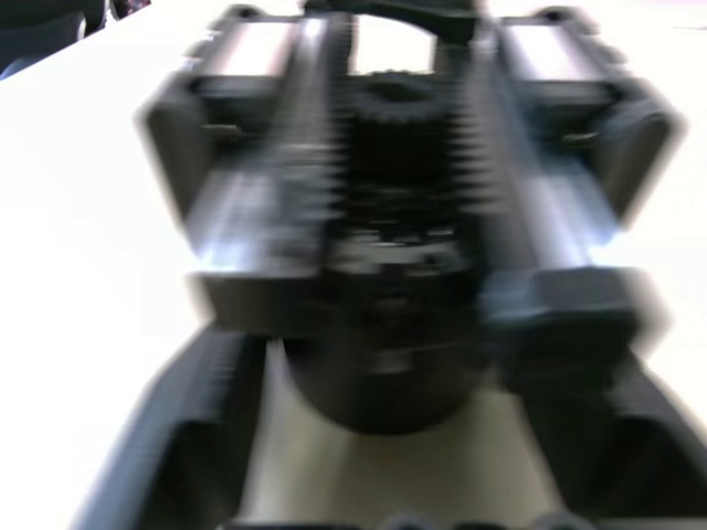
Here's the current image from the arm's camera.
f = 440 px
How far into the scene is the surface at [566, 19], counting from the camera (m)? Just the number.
0.074
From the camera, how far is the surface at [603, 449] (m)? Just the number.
0.061
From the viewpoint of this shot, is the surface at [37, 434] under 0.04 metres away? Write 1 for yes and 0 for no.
0
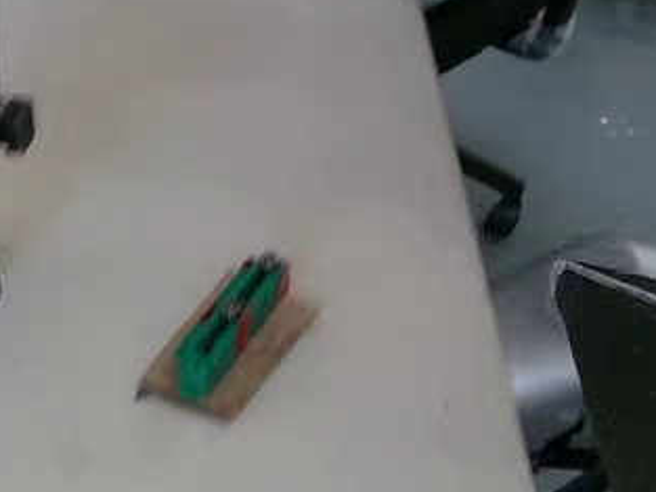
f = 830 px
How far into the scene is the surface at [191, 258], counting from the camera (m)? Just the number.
0.253
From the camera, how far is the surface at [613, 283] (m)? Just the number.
0.096
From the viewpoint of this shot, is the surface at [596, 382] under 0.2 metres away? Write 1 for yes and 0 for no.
1
